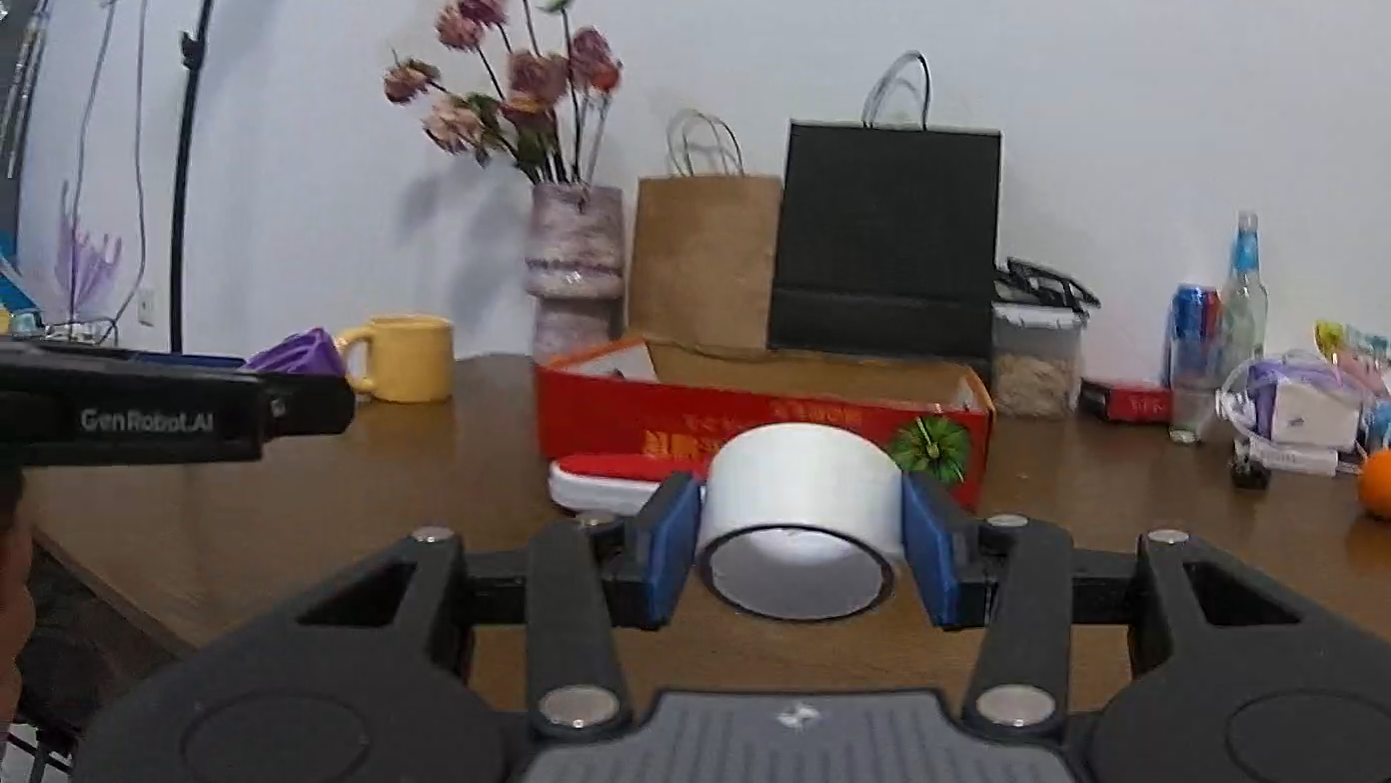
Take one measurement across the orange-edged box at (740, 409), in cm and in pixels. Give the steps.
Actual size ≈ 32.7 cm
Opposite edges: (536, 386), (988, 439)
Apparent size = √((988 - 536)² + (439 - 386)²) = 455 px
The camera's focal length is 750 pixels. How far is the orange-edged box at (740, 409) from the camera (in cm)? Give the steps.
Distance from the camera = focal length · actual size / apparent size = 750 · 32.7 / 455 = 53.9 cm
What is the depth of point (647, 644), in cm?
29.4
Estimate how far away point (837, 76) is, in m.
0.957
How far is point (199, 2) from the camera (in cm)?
120.2
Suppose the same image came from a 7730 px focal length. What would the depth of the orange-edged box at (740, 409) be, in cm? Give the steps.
Distance from the camera = focal length · actual size / apparent size = 7730 · 32.7 / 455 = 555.5 cm
